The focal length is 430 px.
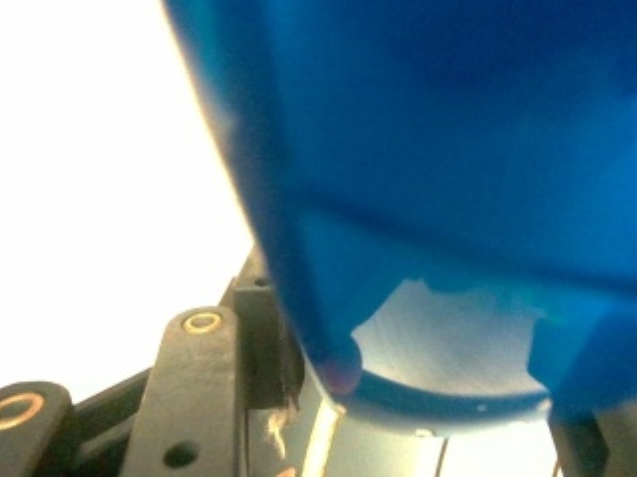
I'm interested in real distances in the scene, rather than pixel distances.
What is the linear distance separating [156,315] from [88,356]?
31mm

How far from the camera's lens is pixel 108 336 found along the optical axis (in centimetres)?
17.9

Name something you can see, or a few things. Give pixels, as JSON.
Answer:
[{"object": "blue bottle", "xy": [518, 150]}]

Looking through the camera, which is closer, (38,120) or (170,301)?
(170,301)

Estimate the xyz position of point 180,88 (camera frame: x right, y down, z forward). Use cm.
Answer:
(-6.5, -7.2, 20.8)

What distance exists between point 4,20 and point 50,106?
0.06 meters

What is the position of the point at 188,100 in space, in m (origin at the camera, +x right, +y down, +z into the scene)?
(-0.061, -0.065, 0.205)

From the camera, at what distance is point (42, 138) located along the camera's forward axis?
20.7cm

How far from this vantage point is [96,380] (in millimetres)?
175

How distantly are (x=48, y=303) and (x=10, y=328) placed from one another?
1.8 cm

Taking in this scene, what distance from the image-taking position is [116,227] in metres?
0.19

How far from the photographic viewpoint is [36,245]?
0.634ft

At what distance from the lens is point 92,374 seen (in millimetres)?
176

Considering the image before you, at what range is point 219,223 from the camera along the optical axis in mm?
188

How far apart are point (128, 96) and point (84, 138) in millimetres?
28

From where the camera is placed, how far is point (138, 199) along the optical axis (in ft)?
0.64
